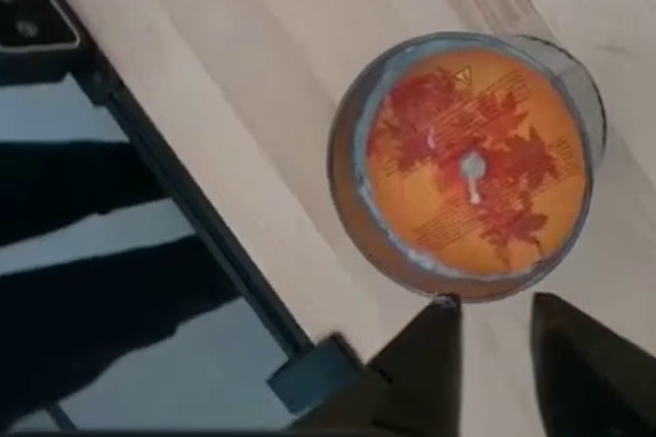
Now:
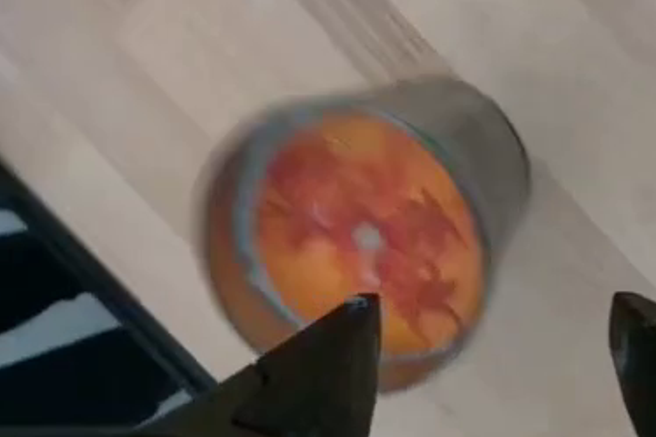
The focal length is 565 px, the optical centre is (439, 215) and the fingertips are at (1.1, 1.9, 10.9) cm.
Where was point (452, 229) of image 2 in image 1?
[551, 168]
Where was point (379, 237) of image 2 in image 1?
[483, 167]
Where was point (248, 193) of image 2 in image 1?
[369, 112]
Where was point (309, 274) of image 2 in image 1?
[412, 194]
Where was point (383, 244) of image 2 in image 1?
[485, 174]
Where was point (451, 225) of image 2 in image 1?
[551, 164]
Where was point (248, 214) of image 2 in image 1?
[366, 132]
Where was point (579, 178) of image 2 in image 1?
[652, 148]
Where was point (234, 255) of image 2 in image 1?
[349, 168]
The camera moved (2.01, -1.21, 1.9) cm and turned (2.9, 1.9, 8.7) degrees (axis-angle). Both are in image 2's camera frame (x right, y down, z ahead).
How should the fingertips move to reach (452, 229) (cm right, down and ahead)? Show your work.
In image 1: (551, 168)
Lens distortion: small
Without the rotation = (551, 168) rotated by (-2.9, -1.9, -8.7) degrees = (525, 182)
Shift in x = 525 - 452 = 73 px
Pixels from centre = 525 - 439 = 86 px
Depth = (focal length * move right - pixels from centre * move ahead) / shift = (565 * 2.01 - 86 * 1.9) / 73 = (1135.65 - 163.4) / 73 = 972.25 / 73 = 13.3 cm
Right of the camera = (x - centre x) * depth / focal length = (452 - 439) * 13.3 / 565 = 0.3 cm
Down from the camera = (y - centre y) * depth / focal length = (229 - 215) * 13.3 / 565 = 0.3 cm
Offset = (right, down, depth) - fingertips = (0.3, 0.3, 13.3) - (1.1, 1.9, 10.9) = (-0.8, -1.6, 2.4) cm
Between the fingers? no
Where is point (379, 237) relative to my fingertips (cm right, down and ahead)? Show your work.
In image 1: (483, 167)
Lens distortion: small
Without the rotation = (483, 167) rotated by (-2.9, -1.9, -8.7) degrees = (459, 191)
Shift in x = 459 - 379 = 80 px
Pixels from centre = 459 - 439 = 20 px
Depth = (focal length * move right - pixels from centre * move ahead) / shift = (565 * 2.01 - 20 * 1.9) / 80 = (1135.65 - 38) / 80 = 1097.65 / 80 = 13.7 cm
Right of the camera = (x - centre x) * depth / focal length = (379 - 439) * 13.7 / 565 = -1.5 cm
Down from the camera = (y - centre y) * depth / focal length = (237 - 215) * 13.7 / 565 = 0.5 cm
Offset = (right, down, depth) - fingertips = (-1.5, 0.5, 13.7) - (1.1, 1.9, 10.9) = (-2.6, -1.4, 2.8) cm
Between the fingers? no
